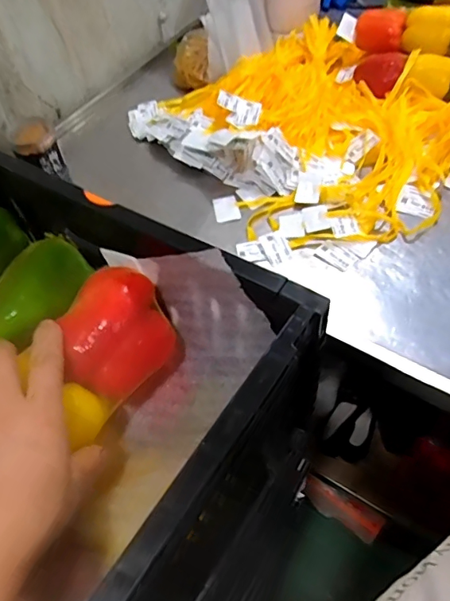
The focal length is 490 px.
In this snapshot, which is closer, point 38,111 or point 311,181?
point 311,181

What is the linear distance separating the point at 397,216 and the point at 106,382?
62.3cm

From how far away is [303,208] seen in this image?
2.765ft

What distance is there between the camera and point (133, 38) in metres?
1.124

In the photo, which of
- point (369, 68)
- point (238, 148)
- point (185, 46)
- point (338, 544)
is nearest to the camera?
point (238, 148)

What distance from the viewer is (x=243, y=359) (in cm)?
37.3

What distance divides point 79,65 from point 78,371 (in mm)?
893

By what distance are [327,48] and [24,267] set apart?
91.4cm

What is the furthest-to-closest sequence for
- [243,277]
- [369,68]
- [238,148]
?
[369,68] → [238,148] → [243,277]

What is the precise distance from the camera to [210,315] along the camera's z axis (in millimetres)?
379

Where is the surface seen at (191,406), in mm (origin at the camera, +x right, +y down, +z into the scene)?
(-27, 85, 382)

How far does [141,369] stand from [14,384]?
10.4cm

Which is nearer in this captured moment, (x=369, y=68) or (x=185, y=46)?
(x=369, y=68)

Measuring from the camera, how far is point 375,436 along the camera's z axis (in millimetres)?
1150

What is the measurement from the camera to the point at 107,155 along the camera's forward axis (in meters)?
0.975

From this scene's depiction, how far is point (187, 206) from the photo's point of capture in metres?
0.862

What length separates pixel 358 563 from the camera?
3.900 ft

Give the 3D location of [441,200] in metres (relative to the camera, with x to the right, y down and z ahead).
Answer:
(0.364, -0.166, 0.833)

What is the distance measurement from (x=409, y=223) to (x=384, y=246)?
2.61 inches

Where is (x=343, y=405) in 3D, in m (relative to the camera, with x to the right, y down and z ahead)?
(0.283, 0.252, 1.142)

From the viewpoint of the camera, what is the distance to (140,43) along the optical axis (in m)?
1.147

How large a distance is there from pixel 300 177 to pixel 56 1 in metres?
0.559

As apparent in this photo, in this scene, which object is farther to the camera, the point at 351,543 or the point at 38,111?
the point at 351,543
